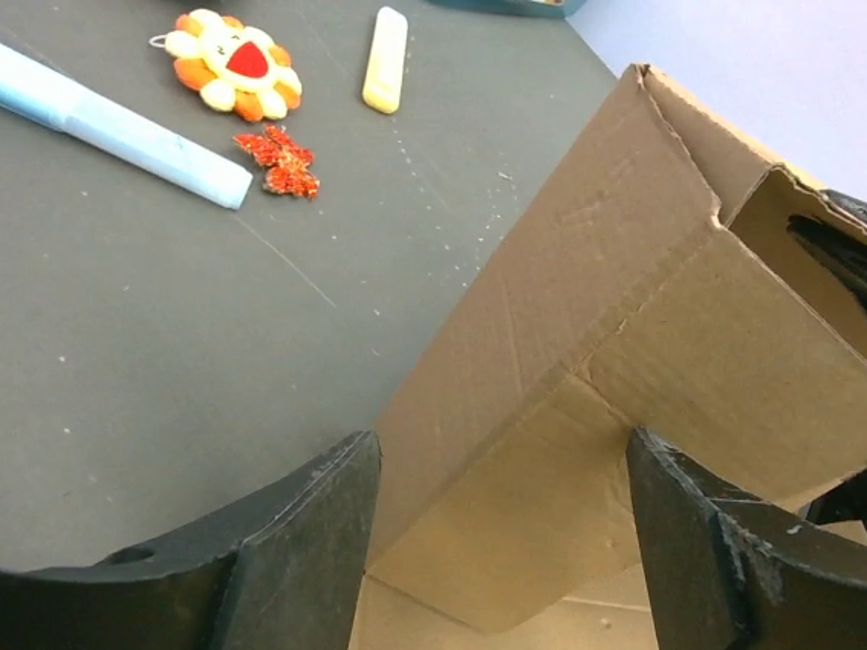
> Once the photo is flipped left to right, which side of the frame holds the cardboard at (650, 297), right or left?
Left
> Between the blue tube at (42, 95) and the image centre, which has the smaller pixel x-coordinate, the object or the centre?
The object
